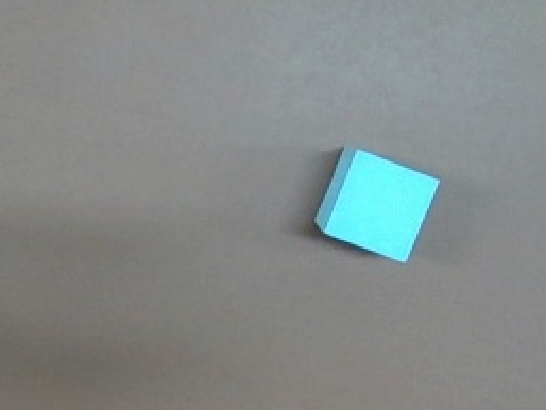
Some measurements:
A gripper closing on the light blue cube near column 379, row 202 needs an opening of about 6.6 cm.
